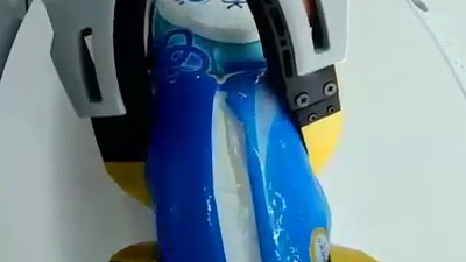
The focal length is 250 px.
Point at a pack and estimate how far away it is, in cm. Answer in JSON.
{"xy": [233, 181], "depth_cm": 8.2}
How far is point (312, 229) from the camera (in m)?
0.083
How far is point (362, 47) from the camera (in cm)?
22.5
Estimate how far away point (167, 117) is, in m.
0.092
